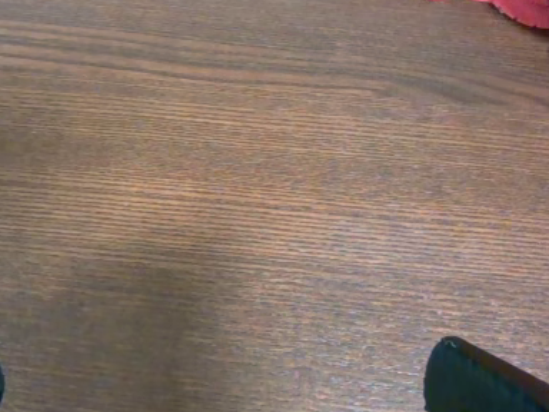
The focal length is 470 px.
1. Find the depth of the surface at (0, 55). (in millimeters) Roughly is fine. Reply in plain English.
Maybe 226 millimetres.
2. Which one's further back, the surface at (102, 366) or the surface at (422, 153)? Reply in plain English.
I'd go with the surface at (422, 153).
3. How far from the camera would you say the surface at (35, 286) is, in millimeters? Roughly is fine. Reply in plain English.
The depth is 176 millimetres.
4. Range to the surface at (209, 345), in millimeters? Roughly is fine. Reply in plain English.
Maybe 178 millimetres.
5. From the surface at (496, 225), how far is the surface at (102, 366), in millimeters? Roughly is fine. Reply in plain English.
They're about 182 millimetres apart.
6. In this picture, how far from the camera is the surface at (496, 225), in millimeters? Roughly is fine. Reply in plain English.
226 millimetres.
